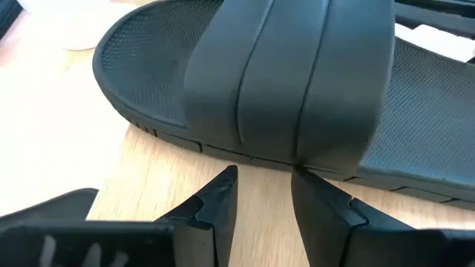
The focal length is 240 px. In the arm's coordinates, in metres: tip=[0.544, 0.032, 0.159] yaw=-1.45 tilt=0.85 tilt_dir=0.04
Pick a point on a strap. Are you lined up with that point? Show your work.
Strap: pixel (297, 81)
Going straight down, the gripper lands at: (256, 189)
Gap right in the picture ≈ 0.007 m
Gap up in the picture ≈ 0.022 m
Picture right, in the arm's axes = (cos(yaw), sin(yaw)) = (cos(-1.45), sin(-1.45)) = (0.121, -0.993)
Picture up, in the arm's axes = (-sin(yaw), cos(yaw)) = (0.993, 0.121)
Move = gap right × picture right + gap up × picture up = 0.007 × (0.121, -0.993) + 0.022 × (0.993, 0.121) = (0.023, -0.004) m
Target = tip + move = (0.544, 0.032) + (0.023, -0.004) = (0.567, 0.028) m
Distance to move = √(0.023² + (-0.004)²) = 0.023 m
Lined up (within 0.02 m)? 0.023 ≥ 0.02, so no
